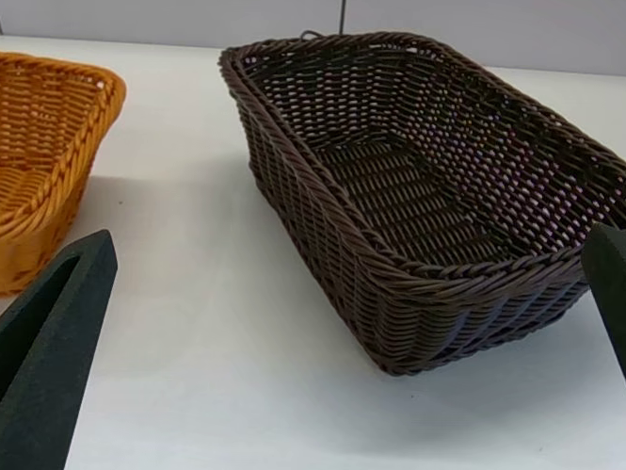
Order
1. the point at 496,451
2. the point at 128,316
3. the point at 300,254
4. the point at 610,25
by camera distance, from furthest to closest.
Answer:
the point at 610,25 > the point at 300,254 > the point at 128,316 > the point at 496,451

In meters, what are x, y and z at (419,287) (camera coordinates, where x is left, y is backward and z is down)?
(-0.046, -0.266, 0.023)

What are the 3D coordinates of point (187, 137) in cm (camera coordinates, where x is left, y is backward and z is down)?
(11.3, -55.0, -8.6)

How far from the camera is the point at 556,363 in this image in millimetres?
343

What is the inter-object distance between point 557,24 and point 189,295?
525mm

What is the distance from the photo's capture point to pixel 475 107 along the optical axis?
44.9 cm

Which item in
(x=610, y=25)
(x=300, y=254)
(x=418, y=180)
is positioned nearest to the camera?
(x=300, y=254)

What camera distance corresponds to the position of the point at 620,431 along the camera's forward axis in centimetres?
30.5

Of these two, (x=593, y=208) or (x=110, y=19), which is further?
(x=110, y=19)

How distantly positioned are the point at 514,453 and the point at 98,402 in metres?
0.208

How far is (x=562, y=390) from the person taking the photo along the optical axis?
32.7 cm

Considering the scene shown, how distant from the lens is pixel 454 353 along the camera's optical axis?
1.060 ft

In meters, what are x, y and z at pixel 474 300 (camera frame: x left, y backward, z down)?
(-0.073, -0.277, 0.030)

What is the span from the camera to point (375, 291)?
282 millimetres

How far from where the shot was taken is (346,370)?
33.0 centimetres

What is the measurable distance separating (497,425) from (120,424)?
189mm

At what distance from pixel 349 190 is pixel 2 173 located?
10.36 inches

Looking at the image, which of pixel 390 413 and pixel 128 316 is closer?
pixel 390 413

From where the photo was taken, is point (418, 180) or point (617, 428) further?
point (418, 180)

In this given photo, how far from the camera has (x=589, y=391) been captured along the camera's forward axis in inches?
12.86

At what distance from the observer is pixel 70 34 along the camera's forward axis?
2.259ft

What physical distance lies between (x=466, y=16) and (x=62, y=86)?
438 millimetres

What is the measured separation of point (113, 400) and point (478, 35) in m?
0.564
